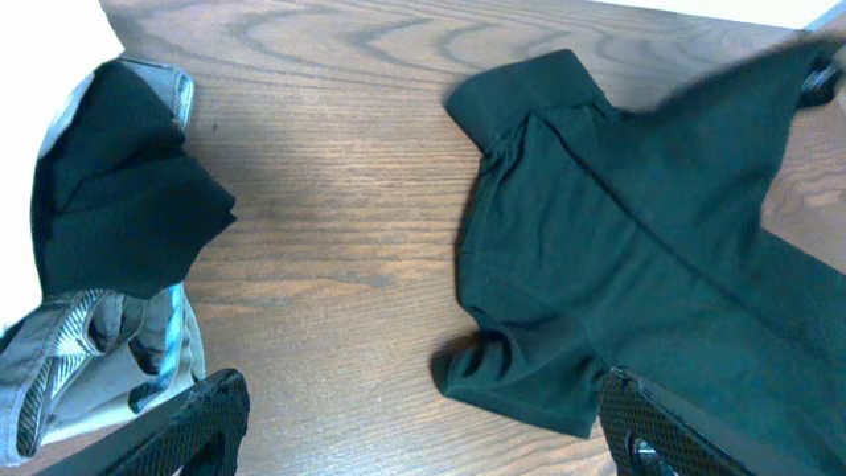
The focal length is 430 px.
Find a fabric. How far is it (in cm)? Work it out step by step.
Location: (130, 205)
Edges: (42, 287), (179, 129)
Span in pixels = sqrt((179 - 42)^2 + (287 - 129)^2) = 209 px
True span: about 11.3 cm
Distance from the camera = focal length * true span / span in pixels = 430 * 11.3 / 209 = 23.2 cm
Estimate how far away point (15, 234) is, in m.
0.18
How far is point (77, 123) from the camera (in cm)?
22.3
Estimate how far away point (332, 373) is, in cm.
31.0
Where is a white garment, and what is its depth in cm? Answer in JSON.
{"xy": [60, 40], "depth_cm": 21.7}
